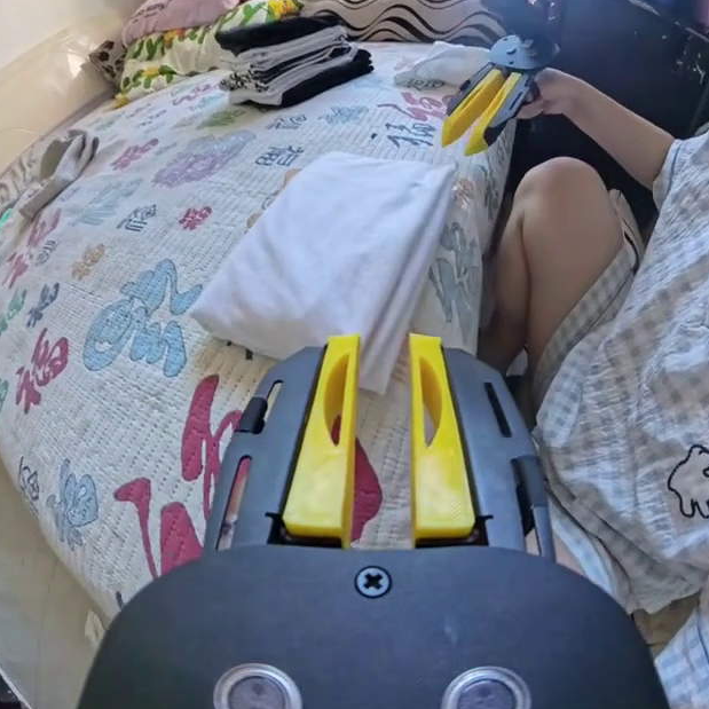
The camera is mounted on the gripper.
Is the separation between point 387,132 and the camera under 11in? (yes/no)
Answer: no
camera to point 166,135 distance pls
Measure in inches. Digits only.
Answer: 22.5
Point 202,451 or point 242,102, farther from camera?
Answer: point 242,102
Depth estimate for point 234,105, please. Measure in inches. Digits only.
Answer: 22.9
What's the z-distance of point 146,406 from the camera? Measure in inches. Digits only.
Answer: 10.2
